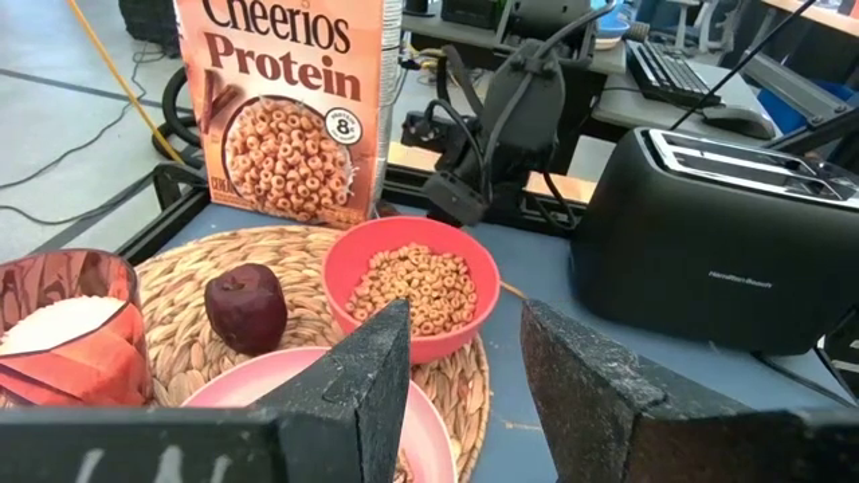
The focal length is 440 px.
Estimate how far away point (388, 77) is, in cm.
41.6
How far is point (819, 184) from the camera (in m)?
0.384
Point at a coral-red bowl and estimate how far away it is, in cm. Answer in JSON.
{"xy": [380, 235], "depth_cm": 42.0}
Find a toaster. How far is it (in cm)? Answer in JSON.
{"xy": [717, 232], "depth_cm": 37.0}
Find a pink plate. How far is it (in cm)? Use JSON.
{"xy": [239, 387], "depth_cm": 31.8}
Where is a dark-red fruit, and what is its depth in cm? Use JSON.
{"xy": [246, 306], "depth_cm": 32.3}
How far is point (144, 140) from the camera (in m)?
2.262
